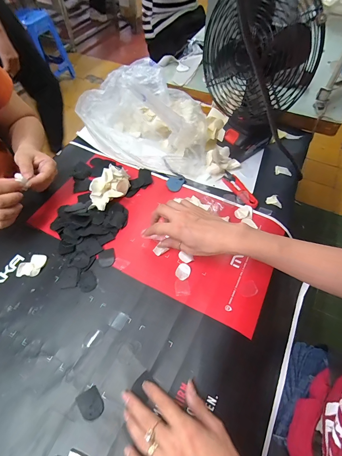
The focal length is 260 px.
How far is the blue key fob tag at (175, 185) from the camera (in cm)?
54.5
